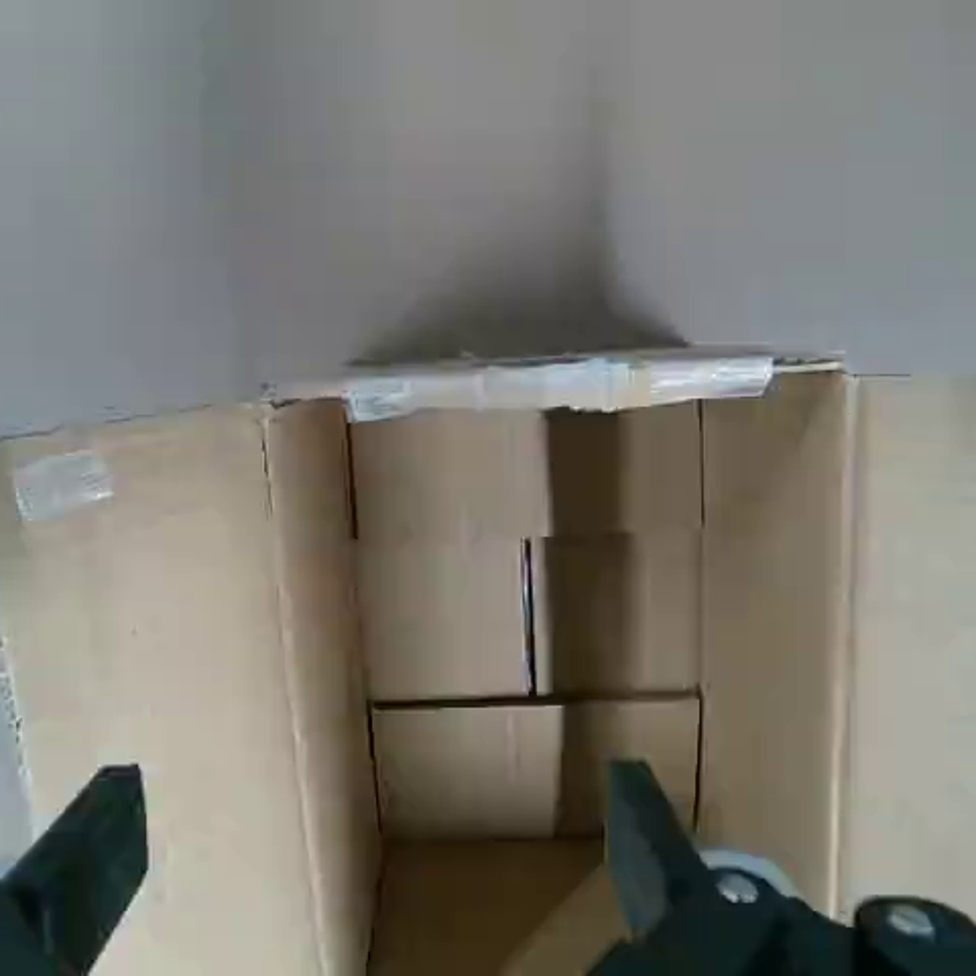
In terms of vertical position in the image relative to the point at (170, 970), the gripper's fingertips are further up.
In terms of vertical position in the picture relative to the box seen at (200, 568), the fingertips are further down.
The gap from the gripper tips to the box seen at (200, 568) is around 16.5cm.
